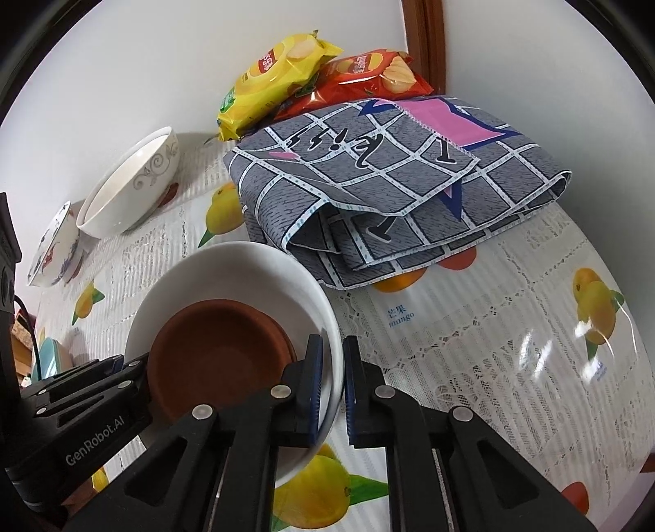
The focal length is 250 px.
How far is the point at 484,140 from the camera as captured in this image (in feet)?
0.55

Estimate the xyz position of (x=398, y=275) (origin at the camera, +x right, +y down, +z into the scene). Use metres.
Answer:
(0.043, -0.002, 0.161)

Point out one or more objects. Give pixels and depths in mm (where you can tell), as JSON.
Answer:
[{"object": "brown saucers", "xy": [213, 352], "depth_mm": 113}, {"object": "folded grey checked cloth", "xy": [393, 180], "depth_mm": 166}, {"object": "blue-patterned bowl", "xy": [53, 250]}]

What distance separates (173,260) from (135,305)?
0.06 meters

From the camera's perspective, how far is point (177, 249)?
21.7 cm

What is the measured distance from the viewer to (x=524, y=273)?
0.14 metres

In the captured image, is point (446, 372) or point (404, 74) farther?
point (404, 74)

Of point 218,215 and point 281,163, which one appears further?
point 218,215

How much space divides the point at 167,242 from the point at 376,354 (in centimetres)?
23.1

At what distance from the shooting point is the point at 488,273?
0.15 meters

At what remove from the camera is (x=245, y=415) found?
0.07 meters

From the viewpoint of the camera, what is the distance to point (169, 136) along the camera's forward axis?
0.758 feet

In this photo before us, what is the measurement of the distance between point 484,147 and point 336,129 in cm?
13.0

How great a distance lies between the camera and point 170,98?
26.2 cm

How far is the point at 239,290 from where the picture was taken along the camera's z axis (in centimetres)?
13.3

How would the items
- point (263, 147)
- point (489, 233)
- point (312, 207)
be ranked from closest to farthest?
point (312, 207) → point (489, 233) → point (263, 147)

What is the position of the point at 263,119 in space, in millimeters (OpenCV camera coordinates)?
(-92, -212, 279)

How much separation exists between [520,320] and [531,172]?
0.372 feet
